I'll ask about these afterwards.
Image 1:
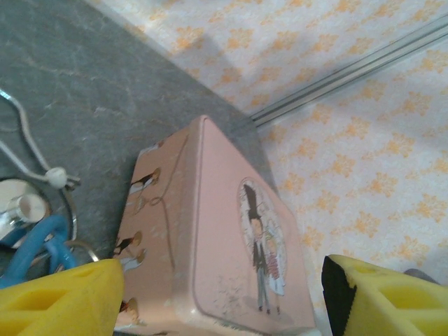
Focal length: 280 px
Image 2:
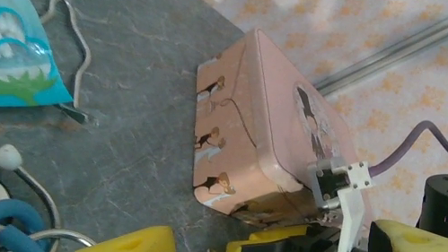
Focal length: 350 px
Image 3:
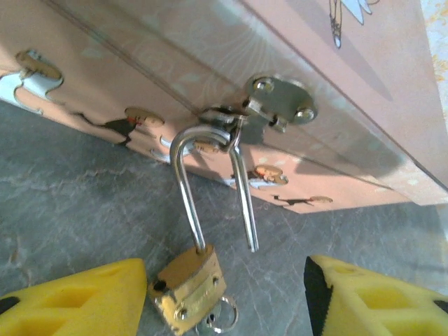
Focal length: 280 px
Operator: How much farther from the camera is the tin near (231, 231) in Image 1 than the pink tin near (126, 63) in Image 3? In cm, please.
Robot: 16.2cm
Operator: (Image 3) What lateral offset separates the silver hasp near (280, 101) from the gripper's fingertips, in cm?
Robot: right: 1.4cm
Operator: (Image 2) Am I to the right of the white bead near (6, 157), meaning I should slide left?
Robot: yes
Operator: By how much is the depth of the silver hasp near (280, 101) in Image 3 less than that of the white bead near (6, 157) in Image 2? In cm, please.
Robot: 11.0cm
